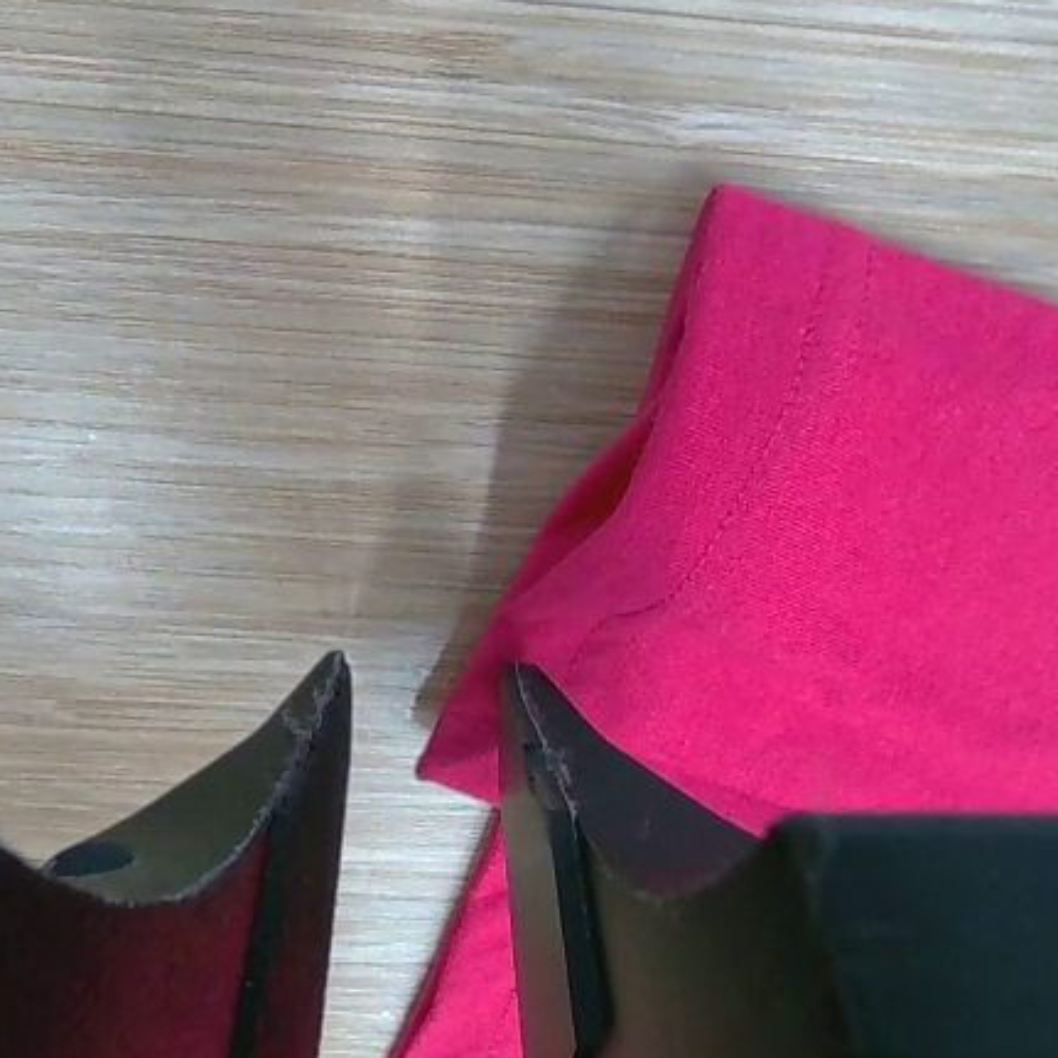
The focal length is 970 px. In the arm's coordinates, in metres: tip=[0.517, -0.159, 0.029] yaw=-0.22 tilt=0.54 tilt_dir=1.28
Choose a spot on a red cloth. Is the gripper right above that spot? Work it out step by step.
Red cloth: at (899, 548)
Spot straight below the gripper: (427, 650)
Error right in the picture ≈ 0.073 m
Error up in the picture ≈ 0.020 m
Picture right, in the arm's axes = (cos(yaw), sin(yaw)) = (cos(-0.22), sin(-0.22)) = (0.976, -0.218)
Picture up, in the arm's axes = (-sin(yaw), cos(yaw)) = (0.218, 0.976)
Move = error right × picture right + error up × picture up = 0.073 × (0.976, -0.218) + 0.020 × (0.218, 0.976) = (0.076, 0.004) m
Goal = tip + move = (0.517, -0.159) + (0.076, 0.004) = (0.593, -0.155) m
Distance to move = √(0.076² + 0.004²) = 0.076 m
Lined up (within 0.02 m)? 0.076 ≥ 0.02, so no
